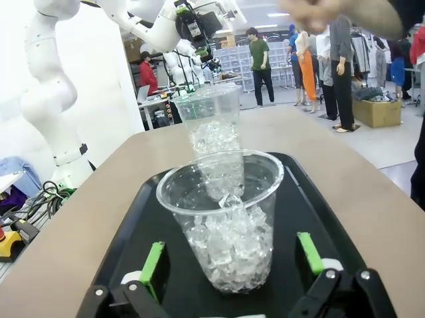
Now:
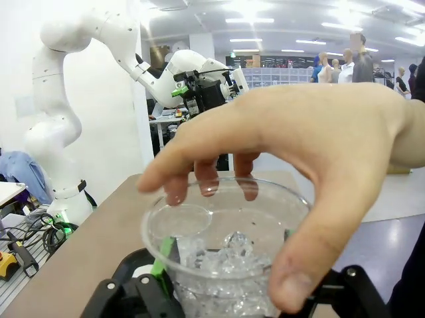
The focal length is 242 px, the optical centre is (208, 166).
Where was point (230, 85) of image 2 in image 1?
[224, 13]
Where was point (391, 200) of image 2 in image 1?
[387, 150]
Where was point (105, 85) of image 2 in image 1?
[90, 71]
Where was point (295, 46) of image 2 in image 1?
[268, 21]
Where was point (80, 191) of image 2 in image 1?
[82, 153]
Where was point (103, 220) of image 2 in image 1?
[113, 167]
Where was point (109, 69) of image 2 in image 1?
[91, 54]
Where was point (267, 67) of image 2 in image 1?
[242, 45]
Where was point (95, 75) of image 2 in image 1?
[78, 63]
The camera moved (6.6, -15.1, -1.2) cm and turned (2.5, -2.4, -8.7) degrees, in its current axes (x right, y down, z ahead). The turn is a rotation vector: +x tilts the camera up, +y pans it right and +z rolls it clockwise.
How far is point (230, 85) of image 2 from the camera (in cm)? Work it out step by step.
In image 1: (224, 13)
Lens distortion: too large to triangulate
Depth by eye ≈ 55.3 cm
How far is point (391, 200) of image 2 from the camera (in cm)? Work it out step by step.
In image 1: (387, 150)
Lens distortion: too large to triangulate
Depth by eye ≈ 205.9 cm
